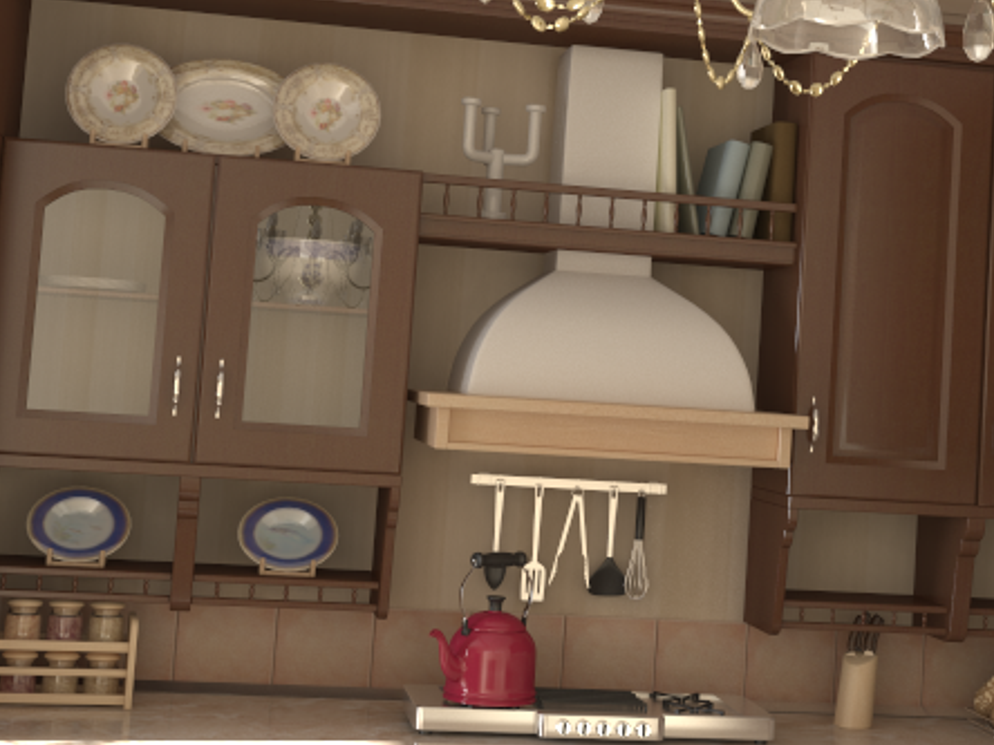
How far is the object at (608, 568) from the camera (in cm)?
425.0
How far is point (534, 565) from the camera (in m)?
4.205
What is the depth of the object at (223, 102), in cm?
404.9
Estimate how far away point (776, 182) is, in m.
4.246
